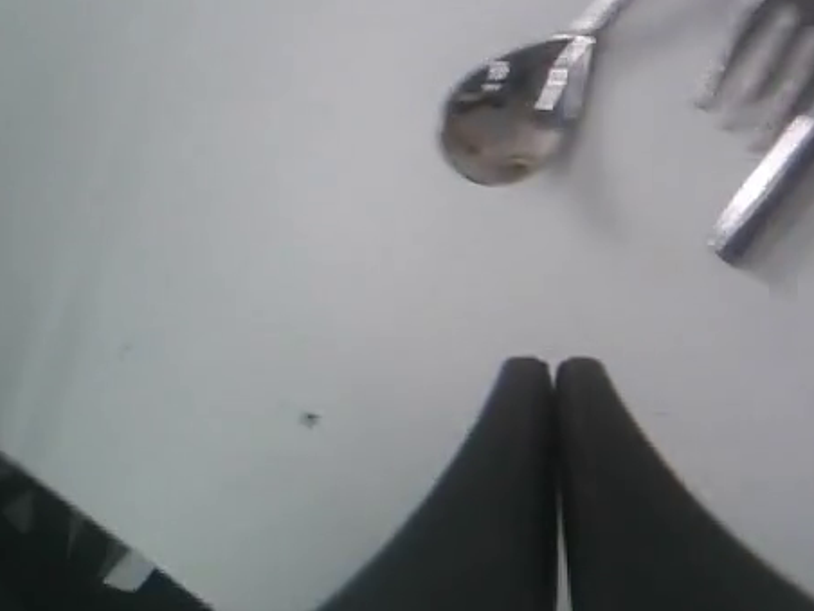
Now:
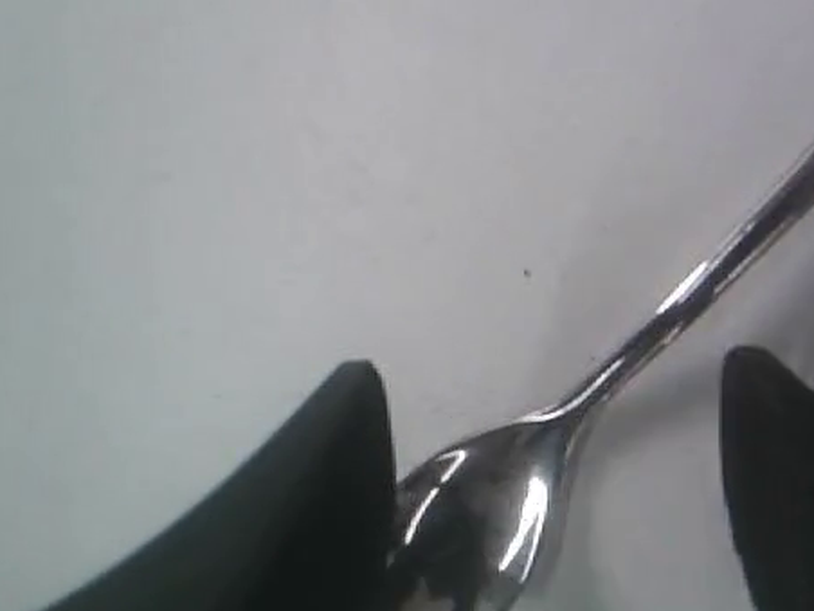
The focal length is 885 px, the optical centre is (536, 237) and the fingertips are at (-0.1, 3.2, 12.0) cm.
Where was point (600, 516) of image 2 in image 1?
[610, 122]
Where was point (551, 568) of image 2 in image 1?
[573, 146]
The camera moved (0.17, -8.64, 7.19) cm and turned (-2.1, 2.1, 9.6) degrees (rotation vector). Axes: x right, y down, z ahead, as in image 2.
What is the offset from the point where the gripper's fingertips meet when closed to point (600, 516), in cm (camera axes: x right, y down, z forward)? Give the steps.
In image 1: (610, 122)
Lens distortion: small
With the camera's turn undone = (610, 122) rotated by (2.1, -2.1, -9.6) degrees = (555, 81)
Disparity in y = 81 − 516 = -435 px
Pixels from centre = 81 − 237 = -156 px
Depth = (focal length × move down − pixels from centre × move ahead) / disparity = (885 × (-8.64) − (-156) × 7.19) / (-435) = (-7646.4 − (-1121.64)) / (-435) = -6524.76 / (-435) = 15.0 cm
Right of the camera = (x − centre x) × depth / focal length = (600 − 536) × 15.0 / 885 = 1.1 cm
Down from the camera = (y − centre y) × depth / focal length = (516 − 237) × 15.0 / 885 = 4.7 cm
From the fingertips = (right, down, depth) − fingertips = (1.1, 4.7, 15.0) − (-0.1, 3.2, 12.0) = (1.2, 1.5, 3.0) cm
Between the fingers? no
